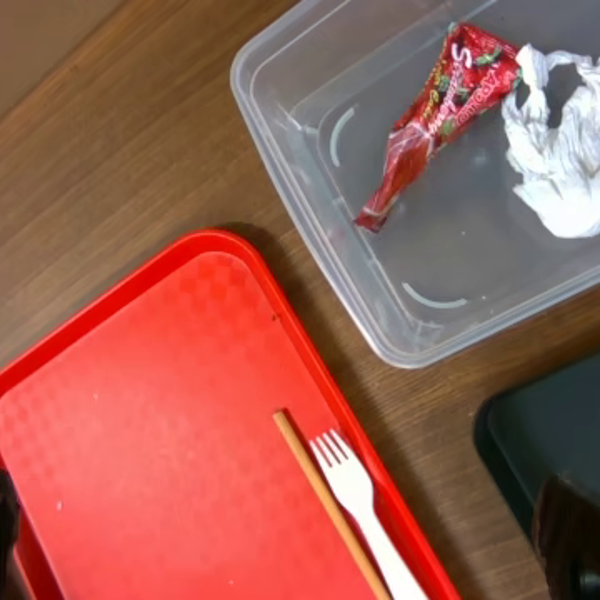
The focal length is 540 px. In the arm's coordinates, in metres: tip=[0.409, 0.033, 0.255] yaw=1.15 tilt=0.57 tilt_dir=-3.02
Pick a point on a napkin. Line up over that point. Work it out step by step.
Napkin: pixel (584, 137)
Where the gripper would land: (407, 374)
Gap right in the image ≈ 0.098 m
Gap up in the image ≈ 0.131 m
Image right, in the arm's axes = (cos(yaw), sin(yaw)) = (cos(1.15), sin(1.15)) = (0.408, 0.913)
Image up, in the arm's axes = (-sin(yaw), cos(yaw)) = (-0.913, 0.408)
Move = gap right × image right + gap up × image up = 0.098 × (0.408, 0.913) + 0.131 × (-0.913, 0.408) = (-0.080, 0.143) m
Target = tip + move = (0.409, 0.033) + (-0.080, 0.143) = (0.329, 0.176) m
Distance to move = √((-0.080)² + 0.143²) = 0.164 m
Lined up before moving (within 0.02 m)? 0.164 ≥ 0.02, so no
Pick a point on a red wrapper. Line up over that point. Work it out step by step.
Red wrapper: pixel (439, 114)
Where the gripper would land: (407, 374)
Gap right in the image ≈ 0.023 m
Gap up in the image ≈ 0.159 m
Image right, in the arm's axes = (cos(yaw), sin(yaw)) = (cos(1.15), sin(1.15)) = (0.408, 0.913)
Image up, in the arm's axes = (-sin(yaw), cos(yaw)) = (-0.913, 0.408)
Move = gap right × image right + gap up × image up = 0.023 × (0.408, 0.913) + 0.159 × (-0.913, 0.408) = (-0.136, 0.086) m
Target = tip + move = (0.409, 0.033) + (-0.136, 0.086) = (0.273, 0.119) m
Distance to move = √((-0.136)² + 0.086²) = 0.161 m
Lined up before moving (within 0.02 m)? 0.161 ≥ 0.02, so no
